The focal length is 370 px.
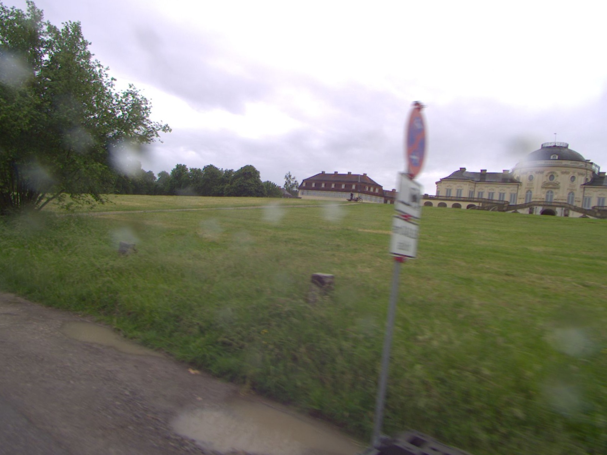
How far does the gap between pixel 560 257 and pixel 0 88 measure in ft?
54.3

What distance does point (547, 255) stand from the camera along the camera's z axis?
12.1 m

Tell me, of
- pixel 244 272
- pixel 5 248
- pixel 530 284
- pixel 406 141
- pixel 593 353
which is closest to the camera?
pixel 406 141

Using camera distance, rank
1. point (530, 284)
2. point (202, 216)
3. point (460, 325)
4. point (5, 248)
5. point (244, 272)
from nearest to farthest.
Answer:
point (460, 325) → point (244, 272) → point (530, 284) → point (5, 248) → point (202, 216)

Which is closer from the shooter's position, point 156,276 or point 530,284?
point 156,276

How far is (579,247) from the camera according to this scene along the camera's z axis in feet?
47.5

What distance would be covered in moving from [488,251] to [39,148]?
14.1 metres

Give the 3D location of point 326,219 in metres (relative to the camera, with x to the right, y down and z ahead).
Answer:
(1.37, -0.43, 22.28)

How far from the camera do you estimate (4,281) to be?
731 centimetres

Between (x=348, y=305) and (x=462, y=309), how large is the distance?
1568mm

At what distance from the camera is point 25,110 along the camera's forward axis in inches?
380

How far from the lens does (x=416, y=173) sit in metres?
3.47

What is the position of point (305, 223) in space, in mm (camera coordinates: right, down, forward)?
(105, -192, 19176)

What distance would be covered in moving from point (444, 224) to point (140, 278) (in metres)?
20.6

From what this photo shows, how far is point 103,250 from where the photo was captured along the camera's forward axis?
800 centimetres

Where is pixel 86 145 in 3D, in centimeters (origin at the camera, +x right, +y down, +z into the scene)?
(-710, -258, 1215)

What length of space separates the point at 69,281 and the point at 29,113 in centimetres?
655

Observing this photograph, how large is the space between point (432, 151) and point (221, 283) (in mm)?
4051

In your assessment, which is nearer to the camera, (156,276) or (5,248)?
(156,276)

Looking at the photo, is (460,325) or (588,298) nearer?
(460,325)

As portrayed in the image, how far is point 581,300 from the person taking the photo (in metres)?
6.81

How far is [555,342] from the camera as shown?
3.86 m

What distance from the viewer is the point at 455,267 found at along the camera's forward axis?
9.27 metres
